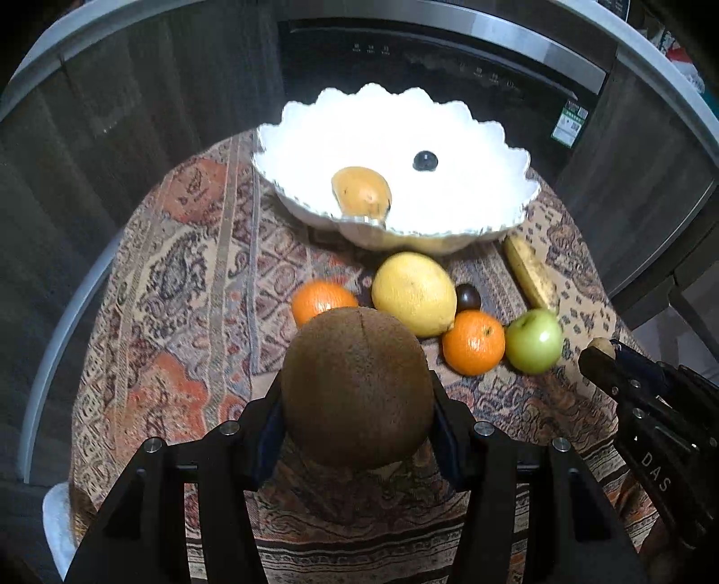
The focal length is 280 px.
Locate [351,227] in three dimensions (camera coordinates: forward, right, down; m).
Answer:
(0.180, -0.003, -0.052)

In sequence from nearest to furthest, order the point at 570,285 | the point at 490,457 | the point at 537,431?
the point at 490,457 < the point at 537,431 < the point at 570,285

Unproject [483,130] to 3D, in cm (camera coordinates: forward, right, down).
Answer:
(26.8, 16.0, -22.0)

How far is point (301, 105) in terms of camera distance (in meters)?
0.266

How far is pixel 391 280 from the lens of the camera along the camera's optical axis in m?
0.178

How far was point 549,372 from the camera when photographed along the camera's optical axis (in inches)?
7.54

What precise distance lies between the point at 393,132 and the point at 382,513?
404 mm

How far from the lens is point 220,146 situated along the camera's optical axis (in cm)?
33.4

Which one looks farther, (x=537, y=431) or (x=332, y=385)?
(x=537, y=431)

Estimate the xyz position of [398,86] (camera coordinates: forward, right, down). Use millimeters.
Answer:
(382, 78, -400)

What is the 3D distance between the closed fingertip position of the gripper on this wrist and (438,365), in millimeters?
91

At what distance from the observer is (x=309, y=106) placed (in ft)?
0.895

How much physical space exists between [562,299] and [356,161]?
0.902 ft

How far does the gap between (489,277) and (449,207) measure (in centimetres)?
8.7

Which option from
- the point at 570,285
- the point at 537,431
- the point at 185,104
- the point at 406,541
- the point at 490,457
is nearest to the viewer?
the point at 490,457

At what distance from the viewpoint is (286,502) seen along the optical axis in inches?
5.71

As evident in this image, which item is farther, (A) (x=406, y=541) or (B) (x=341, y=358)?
(A) (x=406, y=541)

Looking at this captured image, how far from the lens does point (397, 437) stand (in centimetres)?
7.9

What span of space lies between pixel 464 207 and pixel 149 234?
360mm

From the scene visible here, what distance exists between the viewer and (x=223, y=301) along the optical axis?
21.5cm

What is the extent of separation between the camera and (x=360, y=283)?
22.8 centimetres

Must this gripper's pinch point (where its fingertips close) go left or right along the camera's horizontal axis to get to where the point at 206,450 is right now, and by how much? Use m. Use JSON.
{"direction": "left", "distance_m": 0.042}

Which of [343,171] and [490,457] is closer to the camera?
[490,457]

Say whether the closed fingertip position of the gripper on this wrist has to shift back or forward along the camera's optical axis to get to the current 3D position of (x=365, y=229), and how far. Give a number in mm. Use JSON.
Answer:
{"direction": "forward", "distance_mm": 44}

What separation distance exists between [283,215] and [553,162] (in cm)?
48.0

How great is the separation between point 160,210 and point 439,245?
32.5 centimetres

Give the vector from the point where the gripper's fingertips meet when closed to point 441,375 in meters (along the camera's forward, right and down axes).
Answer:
(0.063, 0.064, 0.017)
